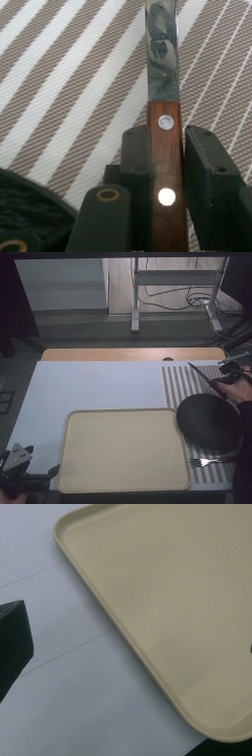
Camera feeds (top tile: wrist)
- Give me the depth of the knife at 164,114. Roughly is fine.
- Approx. 102 millimeters
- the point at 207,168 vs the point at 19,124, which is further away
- The point at 19,124
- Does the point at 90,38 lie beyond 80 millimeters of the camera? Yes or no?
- Yes
